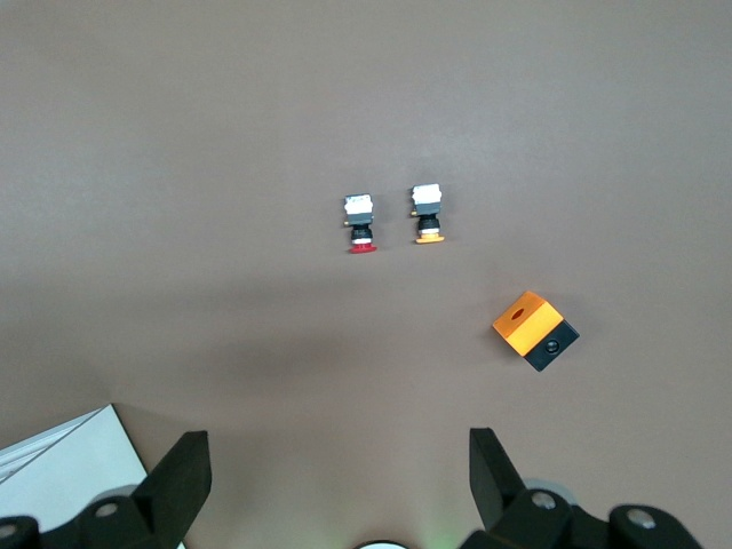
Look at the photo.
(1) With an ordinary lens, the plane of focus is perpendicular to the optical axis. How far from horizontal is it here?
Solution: 10°
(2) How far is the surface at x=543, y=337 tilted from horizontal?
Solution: 1°
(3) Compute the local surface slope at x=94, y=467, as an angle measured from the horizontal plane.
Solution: 89°
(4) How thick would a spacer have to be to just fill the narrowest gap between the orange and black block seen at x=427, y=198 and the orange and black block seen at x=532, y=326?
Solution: 5.2 in
